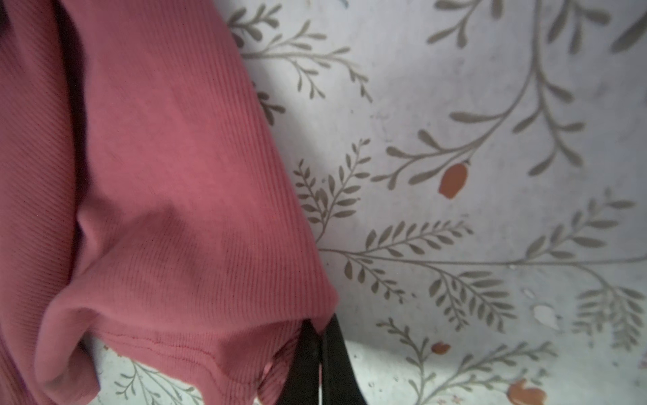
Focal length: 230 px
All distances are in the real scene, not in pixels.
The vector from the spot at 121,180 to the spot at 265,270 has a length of seventy millimetres.
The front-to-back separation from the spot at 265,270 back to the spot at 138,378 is fifty-four millimetres.
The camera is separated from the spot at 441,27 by sixty-six millimetres.
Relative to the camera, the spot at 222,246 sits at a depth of eighty-nine millimetres.
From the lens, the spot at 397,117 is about seventy-four millimetres away.
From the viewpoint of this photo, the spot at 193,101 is seventy-eight millimetres away.
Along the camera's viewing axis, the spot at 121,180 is ninety-three millimetres out.
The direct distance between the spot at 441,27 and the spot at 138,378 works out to two hundred twenty-four millimetres.
